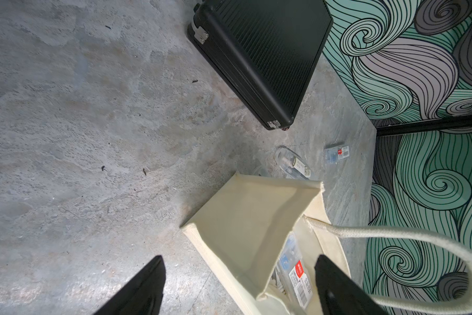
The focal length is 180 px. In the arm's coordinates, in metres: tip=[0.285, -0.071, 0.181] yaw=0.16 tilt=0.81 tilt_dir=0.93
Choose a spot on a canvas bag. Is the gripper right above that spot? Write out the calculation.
Canvas bag: pixel (239, 230)
Where the gripper would land: (160, 208)
Offset right in the image ≈ 0.060 m
Offset up in the image ≈ -0.016 m
Image right, in the arm's axes = (cos(yaw), sin(yaw)) = (cos(0.16), sin(0.16)) = (0.987, 0.159)
Image up, in the arm's axes = (-sin(yaw), cos(yaw)) = (-0.159, 0.987)
Move = offset right · image right + offset up · image up = 0.060 · (0.987, 0.159) + (-0.016) · (-0.159, 0.987) = (0.062, -0.006) m
Goal = tip + move = (0.285, -0.071) + (0.062, -0.006) = (0.347, -0.077) m
Distance to move = √(0.062² + (-0.006)²) = 0.062 m
Lined up (within 0.02 m)? 0.062 ≥ 0.02, so no
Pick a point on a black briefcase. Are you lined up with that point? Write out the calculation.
Black briefcase: pixel (259, 41)
Where the gripper would land: (160, 208)
Offset right in the image ≈ 0.121 m
Offset up in the image ≈ 0.231 m
Image right, in the arm's axes = (cos(yaw), sin(yaw)) = (cos(0.16), sin(0.16)) = (0.987, 0.159)
Image up, in the arm's axes = (-sin(yaw), cos(yaw)) = (-0.159, 0.987)
Move = offset right · image right + offset up · image up = 0.121 · (0.987, 0.159) + 0.231 · (-0.159, 0.987) = (0.083, 0.247) m
Goal = tip + move = (0.285, -0.071) + (0.083, 0.247) = (0.368, 0.176) m
Distance to move = √(0.083² + 0.247²) = 0.261 m
Lined up (within 0.02 m)? 0.261 ≥ 0.02, so no
